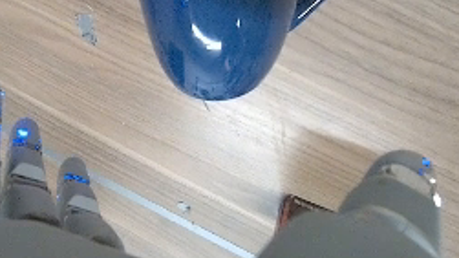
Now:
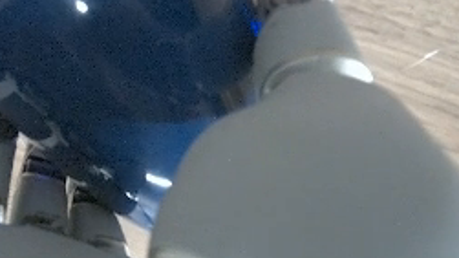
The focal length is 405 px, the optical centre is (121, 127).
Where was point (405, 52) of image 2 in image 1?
out of view
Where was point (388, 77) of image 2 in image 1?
out of view
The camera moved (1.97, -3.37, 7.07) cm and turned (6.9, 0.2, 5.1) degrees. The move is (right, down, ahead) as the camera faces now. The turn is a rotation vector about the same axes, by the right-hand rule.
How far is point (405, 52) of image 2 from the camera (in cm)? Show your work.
Same point in image 1: out of view, so can't triangulate
Depth ~ 13.5 cm
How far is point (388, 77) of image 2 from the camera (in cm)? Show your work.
Same point in image 1: out of view, so can't triangulate
Depth ~ 14.2 cm
